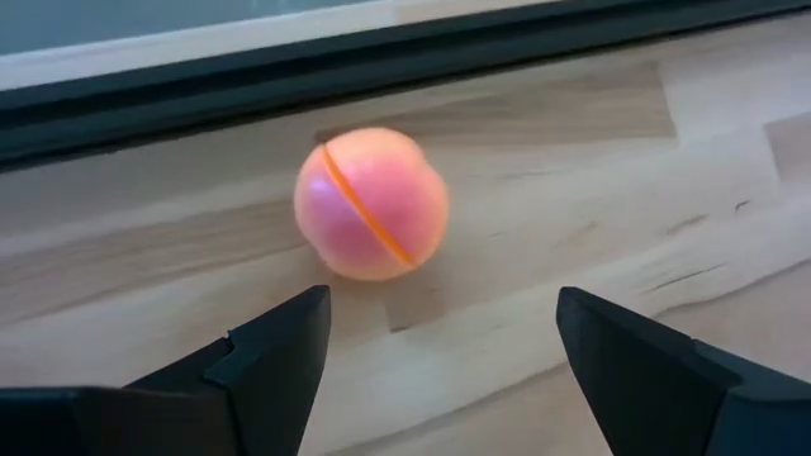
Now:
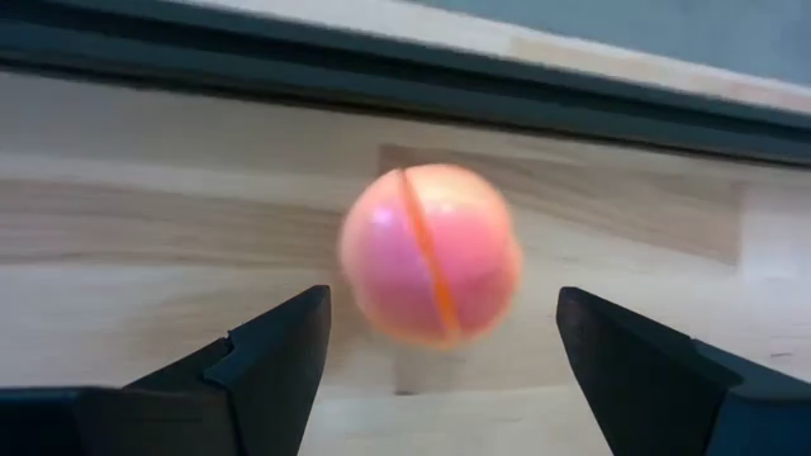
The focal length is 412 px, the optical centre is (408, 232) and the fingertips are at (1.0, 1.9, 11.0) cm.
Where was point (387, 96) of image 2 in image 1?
[301, 91]
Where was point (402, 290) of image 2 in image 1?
[349, 237]
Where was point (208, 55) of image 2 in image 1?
[155, 105]
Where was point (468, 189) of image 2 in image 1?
[375, 142]
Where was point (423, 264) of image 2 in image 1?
[357, 212]
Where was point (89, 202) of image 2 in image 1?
[105, 247]
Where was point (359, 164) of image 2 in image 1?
[299, 153]
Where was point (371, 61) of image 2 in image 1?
[280, 67]
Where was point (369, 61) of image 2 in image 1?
[279, 67]
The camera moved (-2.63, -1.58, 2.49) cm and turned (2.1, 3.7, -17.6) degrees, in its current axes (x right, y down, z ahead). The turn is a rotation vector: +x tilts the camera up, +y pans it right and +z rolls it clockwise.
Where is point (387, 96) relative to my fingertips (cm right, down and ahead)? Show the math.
Same point in image 1: (301, 91)
Lens distortion: small
Without the rotation = (301, 91) rotated by (-2.1, -3.7, 17.6) degrees = (320, 76)
Shift in x = 320 - 387 = -67 px
Pixels from centre = 320 - 408 = -88 px
Depth = (focal length * move right - pixels from centre * move ahead) / shift = (412 * (-2.63) - (-88) * 2.49) / (-67) = (-1083.56 - (-219.12)) / (-67) = -864.44 / (-67) = 12.9 cm
Right of the camera = (x - centre x) * depth / focal length = (387 - 408) * 12.9 / 412 = -0.7 cm
Down from the camera = (y - centre y) * depth / focal length = (96 - 232) * 12.9 / 412 = -4.3 cm
From the fingertips = (right, down, depth) - fingertips = (-0.7, -4.3, 12.9) - (1.0, 1.9, 11.0) = (-1.7, -6.2, 1.9) cm
Between the fingers? no
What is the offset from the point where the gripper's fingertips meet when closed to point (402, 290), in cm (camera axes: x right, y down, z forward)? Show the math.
Same point in image 1: (349, 237)
Lens distortion: small
Without the rotation = (349, 237) rotated by (-2.1, -3.7, 17.6) degrees = (321, 230)
Shift in x = 321 - 402 = -81 px
Pixels from centre = 321 - 408 = -87 px
Depth = (focal length * move right - pixels from centre * move ahead) / shift = (412 * (-2.63) - (-87) * 2.49) / (-81) = (-1083.56 - (-216.63)) / (-81) = -866.93 / (-81) = 10.7 cm
Right of the camera = (x - centre x) * depth / focal length = (402 - 408) * 10.7 / 412 = -0.2 cm
Down from the camera = (y - centre y) * depth / focal length = (290 - 232) * 10.7 / 412 = 1.5 cm
From the fingertips = (right, down, depth) - fingertips = (-0.2, 1.5, 10.7) - (1.0, 1.9, 11.0) = (-1.2, -0.4, -0.3) cm
Between the fingers? yes
